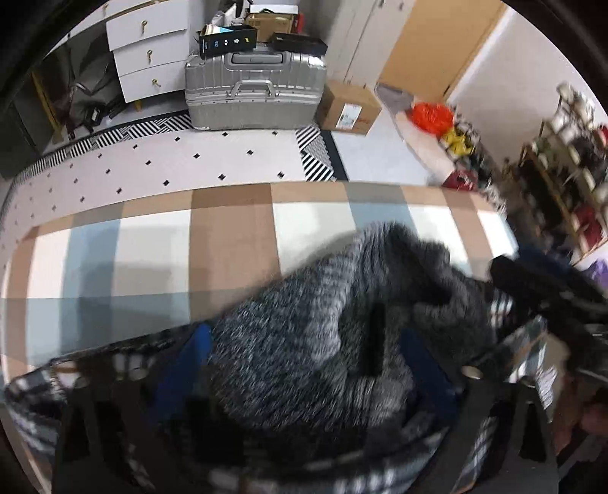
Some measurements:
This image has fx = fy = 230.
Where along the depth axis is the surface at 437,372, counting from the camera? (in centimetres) 6.8 centimetres
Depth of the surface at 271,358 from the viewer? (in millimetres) 128 millimetres
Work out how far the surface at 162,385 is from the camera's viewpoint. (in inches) 2.4 inches
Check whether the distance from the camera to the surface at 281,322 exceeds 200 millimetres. no
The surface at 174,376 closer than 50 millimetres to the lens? no
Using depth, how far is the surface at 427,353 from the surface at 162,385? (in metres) 0.099 metres
